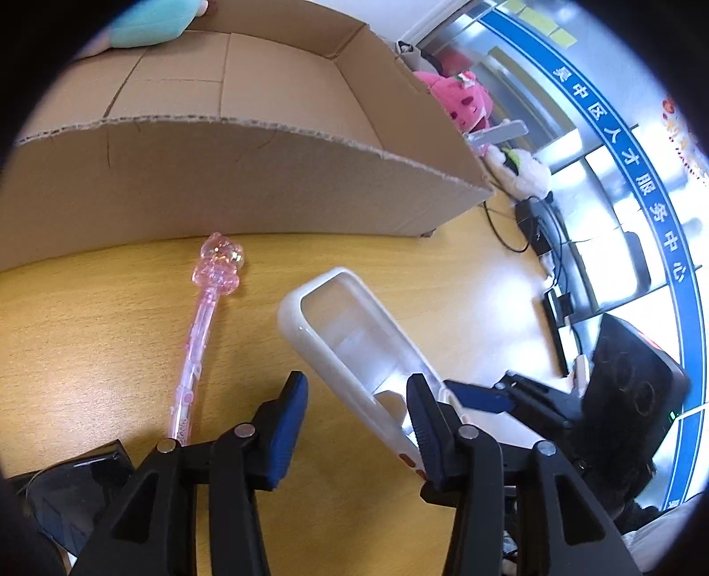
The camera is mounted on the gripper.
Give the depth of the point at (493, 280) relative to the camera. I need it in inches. Its depth is about 11.8 inches.
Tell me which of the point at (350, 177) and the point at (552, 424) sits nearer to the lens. The nearer one is the point at (350, 177).
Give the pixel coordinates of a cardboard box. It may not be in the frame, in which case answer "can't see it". (221, 186)
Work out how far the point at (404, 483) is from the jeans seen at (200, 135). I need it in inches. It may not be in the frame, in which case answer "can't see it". can't see it
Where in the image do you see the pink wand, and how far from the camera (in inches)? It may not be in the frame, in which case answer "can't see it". (204, 328), 3.9 inches
